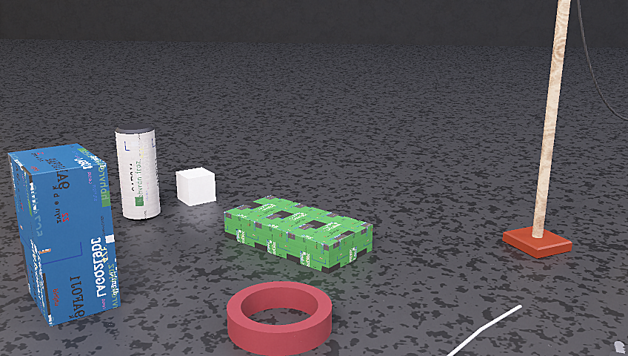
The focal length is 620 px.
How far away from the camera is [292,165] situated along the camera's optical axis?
117.7 cm

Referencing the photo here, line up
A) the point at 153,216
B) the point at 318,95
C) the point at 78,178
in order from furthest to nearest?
the point at 318,95, the point at 153,216, the point at 78,178

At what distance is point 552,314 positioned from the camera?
0.642 m

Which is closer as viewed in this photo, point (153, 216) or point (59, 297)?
point (59, 297)

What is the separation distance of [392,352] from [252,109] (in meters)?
1.212

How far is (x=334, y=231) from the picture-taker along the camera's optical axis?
76.2 cm

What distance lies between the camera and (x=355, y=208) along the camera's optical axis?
94.9 centimetres

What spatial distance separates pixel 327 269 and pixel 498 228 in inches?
11.14

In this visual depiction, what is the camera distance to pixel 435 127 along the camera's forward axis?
1.489 metres

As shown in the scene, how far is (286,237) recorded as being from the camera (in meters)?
0.761

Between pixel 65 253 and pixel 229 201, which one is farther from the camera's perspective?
pixel 229 201

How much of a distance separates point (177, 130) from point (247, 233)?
2.361ft

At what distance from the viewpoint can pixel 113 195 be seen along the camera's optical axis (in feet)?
3.295

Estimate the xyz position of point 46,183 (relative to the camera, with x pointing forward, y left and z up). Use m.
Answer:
(0.580, 0.250, -0.005)

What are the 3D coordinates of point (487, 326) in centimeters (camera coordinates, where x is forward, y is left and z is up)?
(61.4, -17.1, -14.7)

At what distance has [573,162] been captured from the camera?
1195mm

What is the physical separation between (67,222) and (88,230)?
0.89 inches
